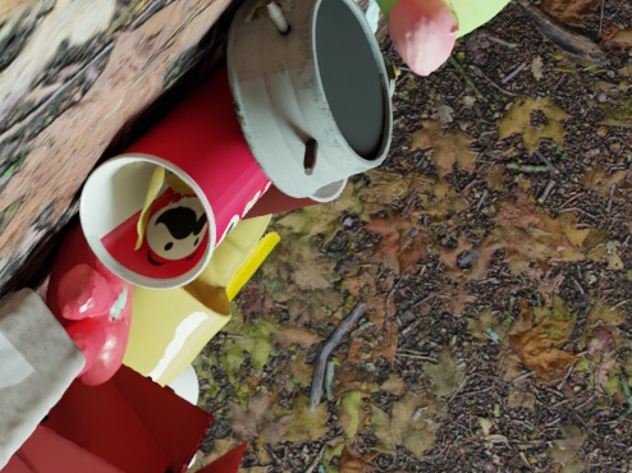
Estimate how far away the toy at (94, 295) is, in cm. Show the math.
Endpoints: (65, 237), (119, 369)
Actual span: about 7.6 cm
Span in pixels = sqrt((119 - 65)^2 + (369 - 237)^2) = 143 px
Focal length: about 1170 px
Depth = focal length * actual span / span in pixels = 1170 * 7.6 / 143 = 62.2 cm
